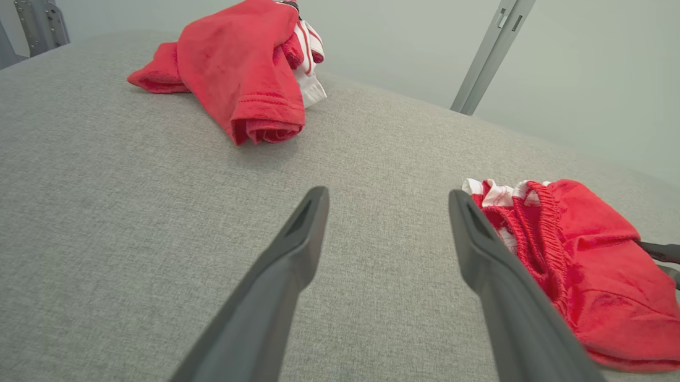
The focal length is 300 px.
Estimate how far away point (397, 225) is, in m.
0.234
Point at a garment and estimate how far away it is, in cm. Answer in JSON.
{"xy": [570, 237], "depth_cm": 23.6}
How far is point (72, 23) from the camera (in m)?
0.567
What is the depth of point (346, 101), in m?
0.356
